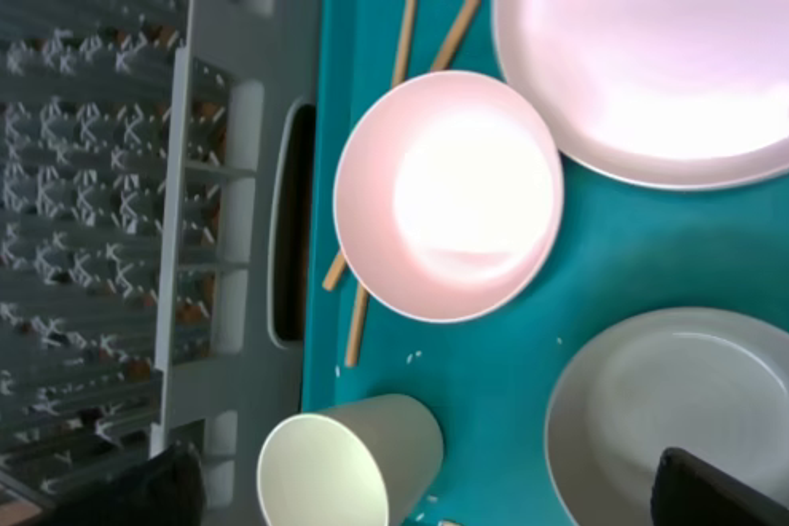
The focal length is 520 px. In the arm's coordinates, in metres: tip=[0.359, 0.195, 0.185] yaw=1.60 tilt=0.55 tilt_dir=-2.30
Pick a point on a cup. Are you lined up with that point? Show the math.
Cup: pixel (375, 453)
Going straight down, the gripper lands at: (578, 332)
Gap right in the image ≈ -0.075 m
Gap up in the image ≈ -0.048 m
Image right, in the arm's axes = (cos(yaw), sin(yaw)) = (cos(1.60), sin(1.60)) = (-0.029, 1.000)
Image up, in the arm's axes = (-sin(yaw), cos(yaw)) = (-1.000, -0.029)
Move = gap right * image right + gap up * image up = -0.075 * (-0.029, 1.000) + (-0.048) * (-1.000, -0.029) = (0.050, -0.074) m
Target = tip + move = (0.359, 0.195) + (0.050, -0.074) = (0.409, 0.121) m
Length of the move = sqrt(0.050^2 + (-0.074)^2) = 0.089 m
Lined up (within 0.02 m)? 0.089 >= 0.02, so no
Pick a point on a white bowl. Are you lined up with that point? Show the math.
White bowl: pixel (694, 380)
Going straight down, the gripper lands at: (578, 332)
Gap right in the image ≈ 0.053 m
Gap up in the image ≈ -0.019 m
Image right, in the arm's axes = (cos(yaw), sin(yaw)) = (cos(1.60), sin(1.60)) = (-0.029, 1.000)
Image up, in the arm's axes = (-sin(yaw), cos(yaw)) = (-1.000, -0.029)
Move = gap right * image right + gap up * image up = 0.053 * (-0.029, 1.000) + (-0.019) * (-1.000, -0.029) = (0.017, 0.054) m
Target = tip + move = (0.359, 0.195) + (0.017, 0.054) = (0.376, 0.249) m
Length of the move = sqrt(0.017^2 + 0.054^2) = 0.057 m
Lined up (within 0.02 m)? 0.057 >= 0.02, so no
